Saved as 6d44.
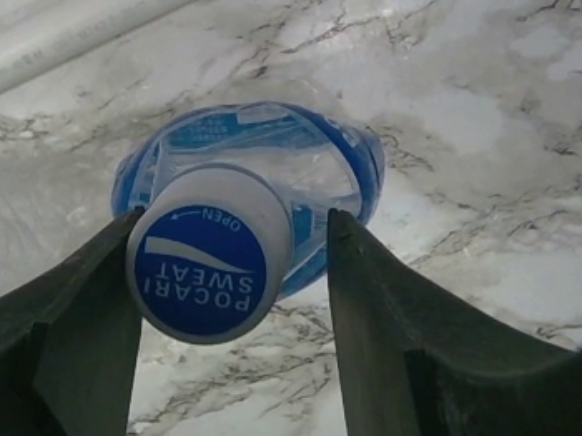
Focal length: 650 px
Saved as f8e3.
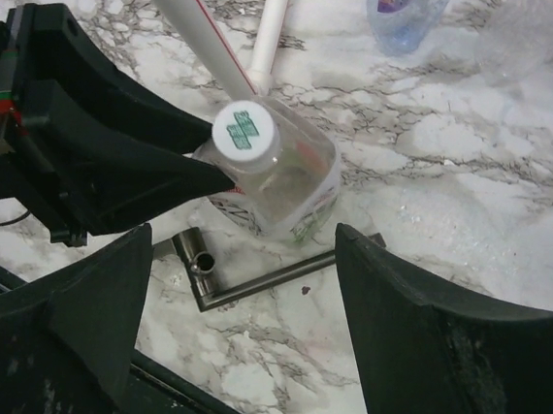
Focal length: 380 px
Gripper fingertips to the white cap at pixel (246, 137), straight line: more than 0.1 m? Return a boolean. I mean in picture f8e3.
False
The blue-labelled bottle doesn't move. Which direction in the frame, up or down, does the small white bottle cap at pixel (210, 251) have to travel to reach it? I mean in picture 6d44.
Up
